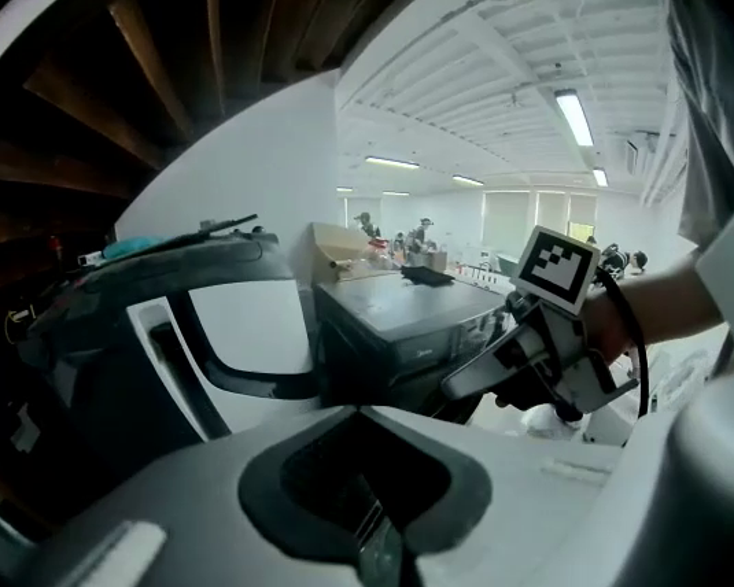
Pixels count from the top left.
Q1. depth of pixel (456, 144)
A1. Approximately 305 cm

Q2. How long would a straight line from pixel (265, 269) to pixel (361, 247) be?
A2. Approximately 144 cm

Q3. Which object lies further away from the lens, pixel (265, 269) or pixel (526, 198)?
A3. Pixel (526, 198)

